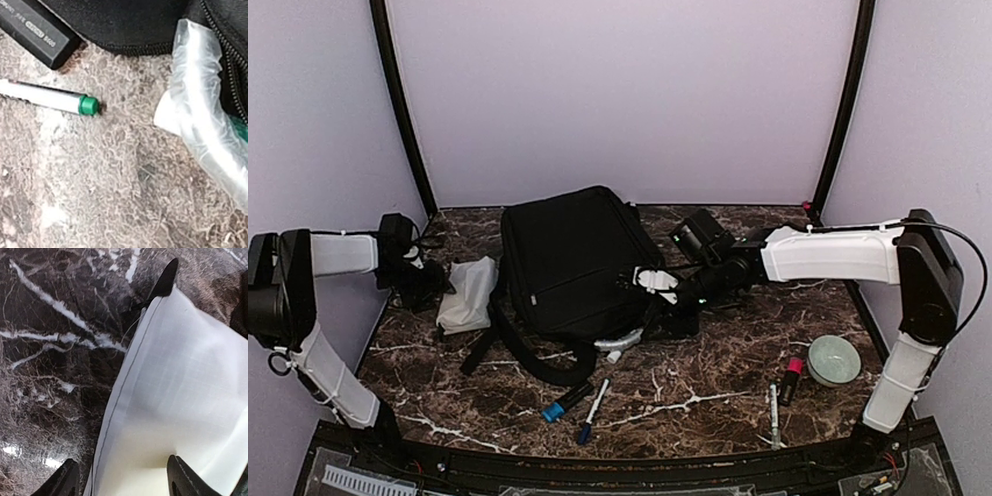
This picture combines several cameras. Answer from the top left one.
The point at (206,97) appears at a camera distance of 15.1cm.
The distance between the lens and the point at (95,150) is 20.0cm.
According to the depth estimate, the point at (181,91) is 15.5cm from the camera.
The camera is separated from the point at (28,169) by 20.8cm.
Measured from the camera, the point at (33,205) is 20.5cm away.
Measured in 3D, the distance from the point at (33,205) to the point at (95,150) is 4.7cm.
